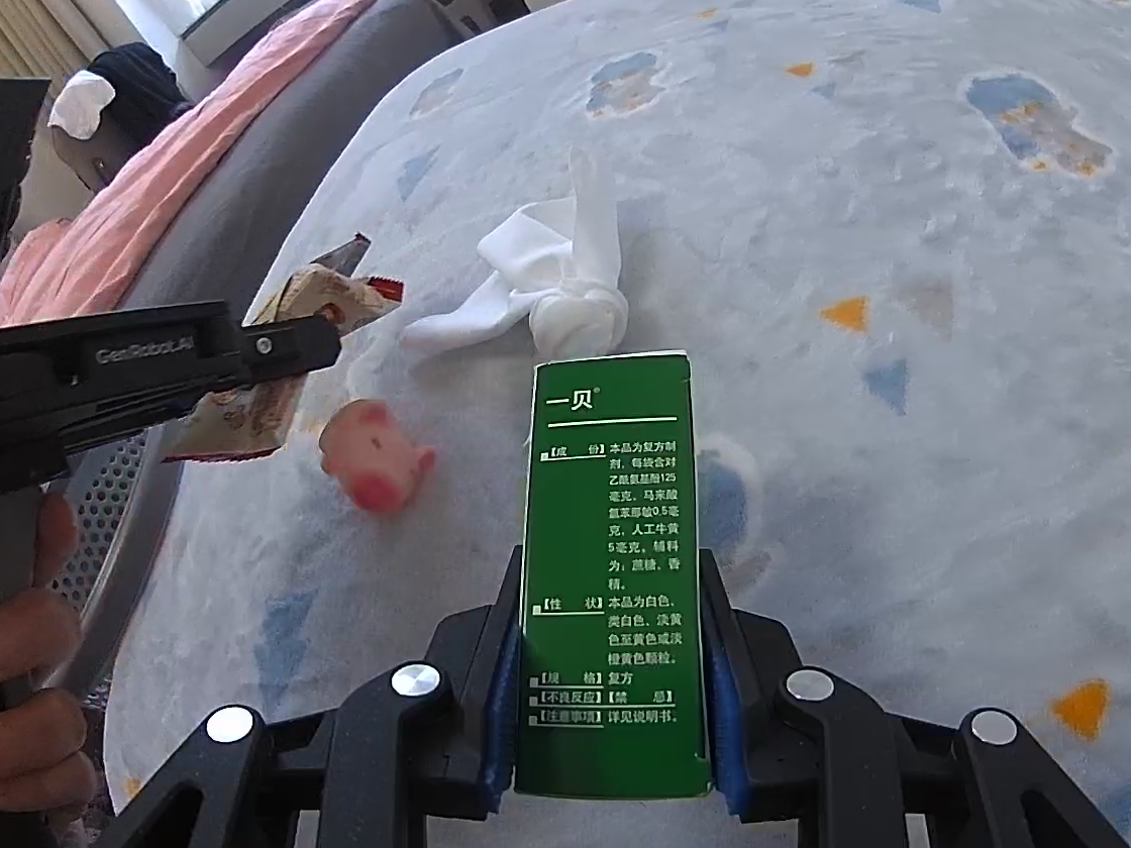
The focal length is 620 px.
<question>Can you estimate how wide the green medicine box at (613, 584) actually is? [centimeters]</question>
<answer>My estimate is 2.8 centimeters.</answer>
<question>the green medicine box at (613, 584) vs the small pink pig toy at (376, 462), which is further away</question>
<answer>I think the small pink pig toy.</answer>
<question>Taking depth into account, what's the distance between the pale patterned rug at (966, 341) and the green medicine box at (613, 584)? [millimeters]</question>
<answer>Roughly 131 millimeters.</answer>
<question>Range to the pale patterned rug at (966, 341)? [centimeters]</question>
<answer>Estimated at 16.0 centimeters.</answer>
